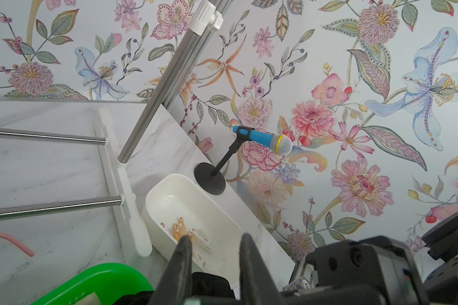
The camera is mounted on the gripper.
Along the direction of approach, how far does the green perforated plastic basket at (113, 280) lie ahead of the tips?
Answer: 0.113 meters more.
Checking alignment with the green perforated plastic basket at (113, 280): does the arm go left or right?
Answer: It's left for the green perforated plastic basket at (113, 280).
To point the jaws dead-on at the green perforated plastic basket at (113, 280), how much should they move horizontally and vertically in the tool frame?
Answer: In the tool frame, pointing the fingers straight at the green perforated plastic basket at (113, 280) calls for a shift of 0.134 meters left and 0.219 meters down.
